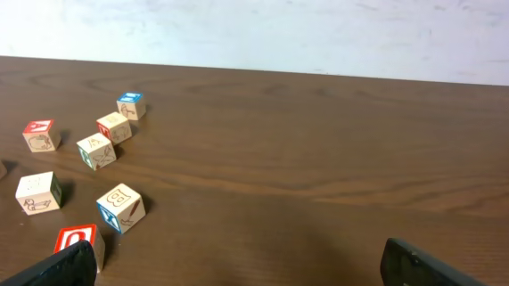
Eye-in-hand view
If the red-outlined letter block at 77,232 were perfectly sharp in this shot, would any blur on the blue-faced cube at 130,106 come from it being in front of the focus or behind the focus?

behind the focus

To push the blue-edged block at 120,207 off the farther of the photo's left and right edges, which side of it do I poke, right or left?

left

